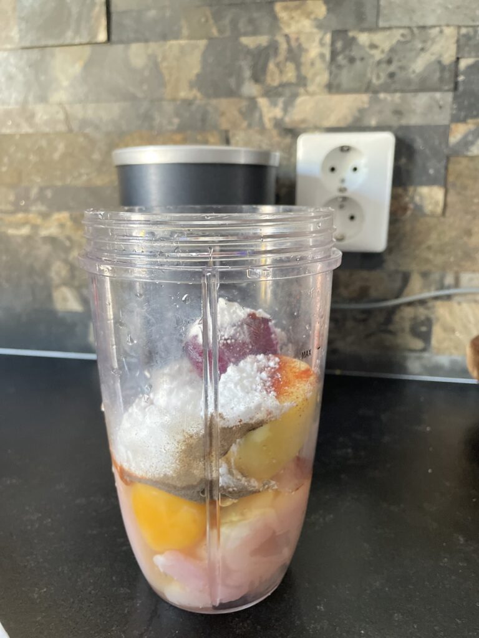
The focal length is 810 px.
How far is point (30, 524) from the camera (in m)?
0.38
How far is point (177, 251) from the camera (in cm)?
31.8
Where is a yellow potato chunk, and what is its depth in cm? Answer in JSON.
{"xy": [282, 428], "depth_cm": 32.5}
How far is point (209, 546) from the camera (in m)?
0.33
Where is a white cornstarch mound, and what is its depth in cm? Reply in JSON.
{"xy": [181, 423], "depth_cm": 32.2}
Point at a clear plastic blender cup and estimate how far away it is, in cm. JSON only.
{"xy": [211, 388], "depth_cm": 32.3}
